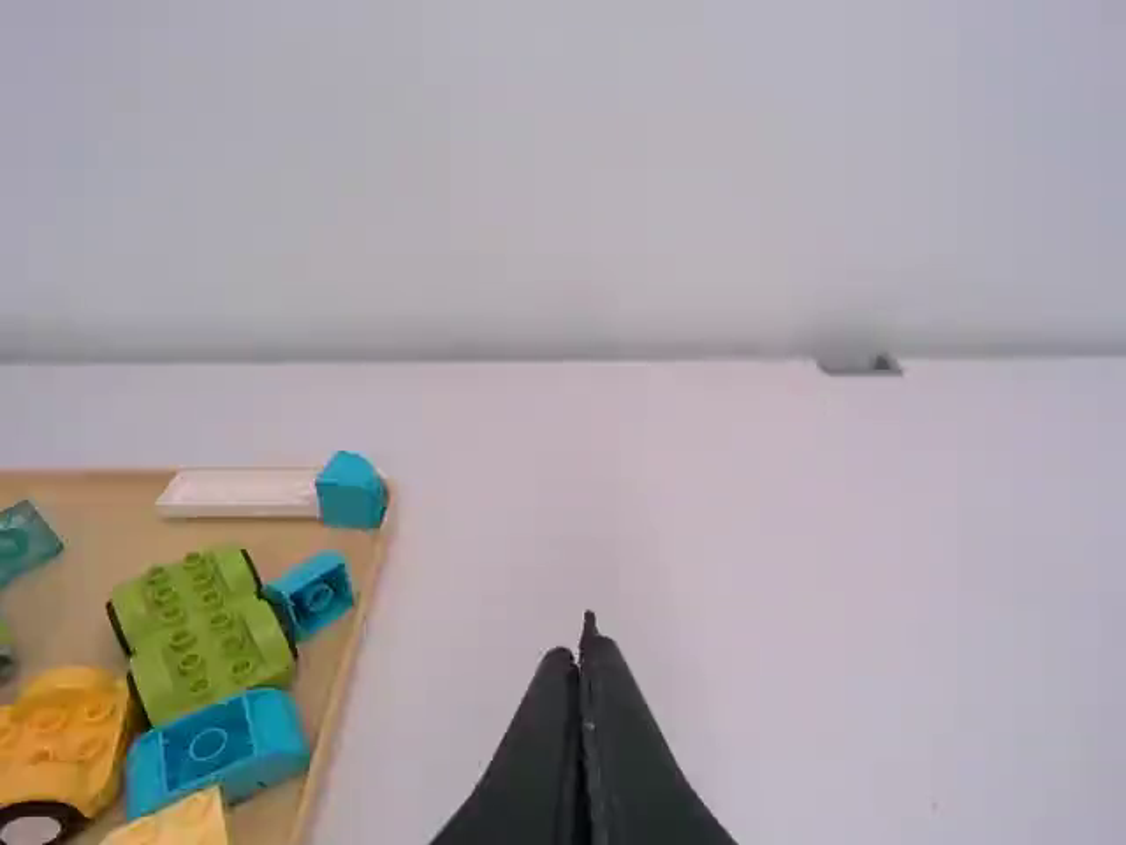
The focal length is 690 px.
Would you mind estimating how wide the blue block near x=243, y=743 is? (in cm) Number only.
3.7
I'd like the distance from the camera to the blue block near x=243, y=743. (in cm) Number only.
25.9
